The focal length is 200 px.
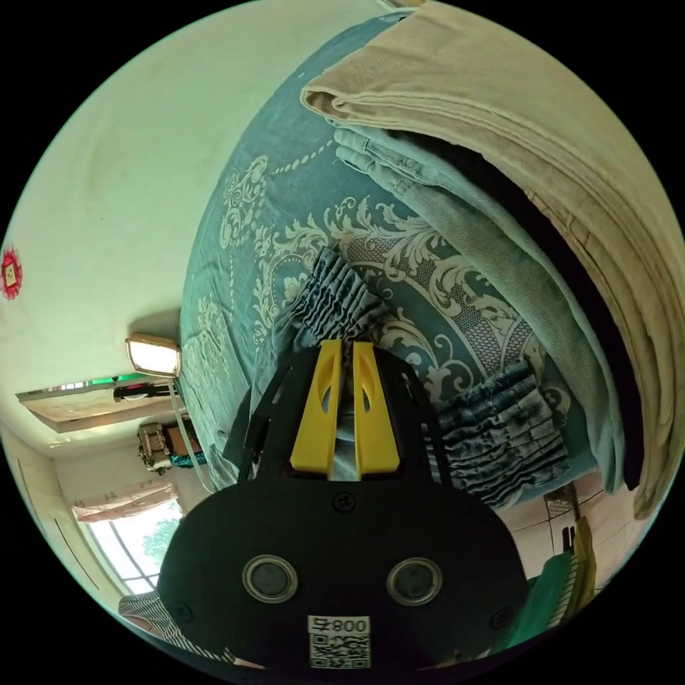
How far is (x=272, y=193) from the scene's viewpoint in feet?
0.92

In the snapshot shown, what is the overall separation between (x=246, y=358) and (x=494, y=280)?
41.9 cm

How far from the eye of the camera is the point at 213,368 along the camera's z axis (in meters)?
0.58

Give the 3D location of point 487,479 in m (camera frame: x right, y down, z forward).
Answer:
(0.111, 0.101, 0.108)

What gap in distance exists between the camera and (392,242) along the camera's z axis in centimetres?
16.7

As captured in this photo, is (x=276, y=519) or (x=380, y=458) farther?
(x=380, y=458)

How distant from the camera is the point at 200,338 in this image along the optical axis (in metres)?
0.66

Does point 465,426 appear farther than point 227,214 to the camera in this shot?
No

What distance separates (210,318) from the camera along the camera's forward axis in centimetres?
54.3

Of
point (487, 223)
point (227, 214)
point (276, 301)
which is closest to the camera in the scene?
point (487, 223)

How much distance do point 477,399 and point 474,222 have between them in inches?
4.98

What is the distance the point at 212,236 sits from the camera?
0.49 m

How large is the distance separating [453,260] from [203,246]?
2.480 feet

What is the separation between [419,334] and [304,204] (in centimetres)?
23.0

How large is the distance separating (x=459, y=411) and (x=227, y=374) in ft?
1.78

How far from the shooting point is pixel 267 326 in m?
0.31

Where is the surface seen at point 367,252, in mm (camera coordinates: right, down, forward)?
(25, -93, 185)

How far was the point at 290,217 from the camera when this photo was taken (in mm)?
251

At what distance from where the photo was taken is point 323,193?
0.21 m

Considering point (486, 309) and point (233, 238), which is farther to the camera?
point (233, 238)

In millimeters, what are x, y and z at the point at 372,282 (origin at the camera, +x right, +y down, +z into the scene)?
(29, -62, 186)

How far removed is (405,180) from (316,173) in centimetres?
15.6

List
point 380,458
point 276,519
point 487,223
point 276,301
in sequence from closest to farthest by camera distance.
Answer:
point 276,519
point 380,458
point 487,223
point 276,301
